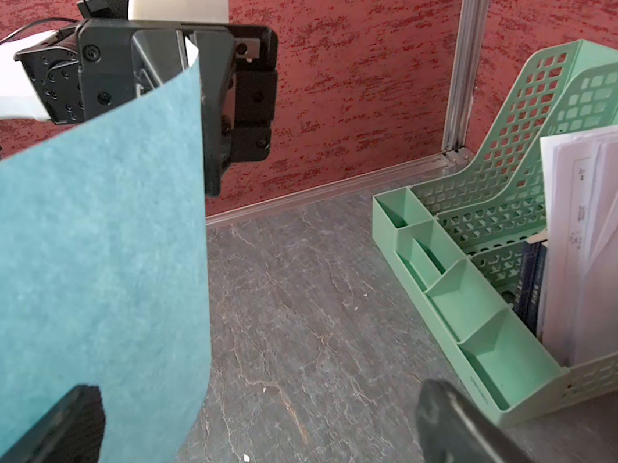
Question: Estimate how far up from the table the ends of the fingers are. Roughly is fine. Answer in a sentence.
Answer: To bring its tips level with the table, the hand must descend 43 cm.

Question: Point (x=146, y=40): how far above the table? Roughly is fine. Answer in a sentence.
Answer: Relative to the table, the height of point (x=146, y=40) is 48 cm.

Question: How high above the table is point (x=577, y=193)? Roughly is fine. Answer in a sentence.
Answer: Measured up from the table, point (x=577, y=193) is at 25 cm.

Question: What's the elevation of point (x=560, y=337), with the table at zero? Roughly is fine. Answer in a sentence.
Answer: Relative to the table, the height of point (x=560, y=337) is 8 cm.

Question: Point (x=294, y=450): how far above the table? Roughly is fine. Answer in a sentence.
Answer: Point (x=294, y=450) is 0 cm above the table.

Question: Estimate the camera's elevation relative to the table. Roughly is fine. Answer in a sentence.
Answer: The lens's height over the table is 53 cm.

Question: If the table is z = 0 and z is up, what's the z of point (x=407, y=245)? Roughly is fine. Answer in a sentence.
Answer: Relative to the table, the height of point (x=407, y=245) is 6 cm.

